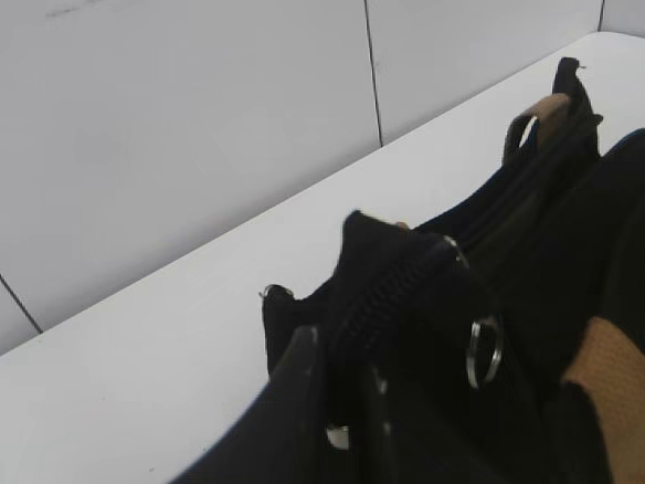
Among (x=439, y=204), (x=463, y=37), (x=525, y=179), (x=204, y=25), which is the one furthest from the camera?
(x=463, y=37)

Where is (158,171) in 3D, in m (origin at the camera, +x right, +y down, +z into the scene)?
(-0.138, -0.059, 0.457)

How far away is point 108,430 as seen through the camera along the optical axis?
0.367m

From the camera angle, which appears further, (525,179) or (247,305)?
(247,305)

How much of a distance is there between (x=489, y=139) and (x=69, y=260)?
1.350 feet

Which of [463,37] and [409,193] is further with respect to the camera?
[463,37]

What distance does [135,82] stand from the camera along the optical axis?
0.412 m

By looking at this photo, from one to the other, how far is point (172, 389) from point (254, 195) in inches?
8.24

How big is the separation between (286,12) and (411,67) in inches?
6.58

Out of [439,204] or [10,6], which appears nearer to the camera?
[10,6]

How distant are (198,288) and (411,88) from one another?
31.3 cm

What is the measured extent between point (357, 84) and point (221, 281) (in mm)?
238

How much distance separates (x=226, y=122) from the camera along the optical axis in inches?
18.62

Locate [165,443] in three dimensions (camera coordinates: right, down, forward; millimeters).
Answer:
(-100, 128, 353)

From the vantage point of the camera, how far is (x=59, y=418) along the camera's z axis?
0.381 meters

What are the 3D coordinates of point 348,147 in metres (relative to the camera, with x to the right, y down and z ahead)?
(0.027, -0.100, 0.570)

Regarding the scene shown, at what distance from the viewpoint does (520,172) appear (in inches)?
8.49

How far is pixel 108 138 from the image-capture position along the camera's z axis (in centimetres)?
42.0

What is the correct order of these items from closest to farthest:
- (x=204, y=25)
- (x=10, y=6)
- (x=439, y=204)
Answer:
(x=10, y=6), (x=204, y=25), (x=439, y=204)

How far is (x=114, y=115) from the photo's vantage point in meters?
0.414

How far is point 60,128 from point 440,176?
32.9cm

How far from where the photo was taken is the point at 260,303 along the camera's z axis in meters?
0.431

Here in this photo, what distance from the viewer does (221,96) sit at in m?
0.459
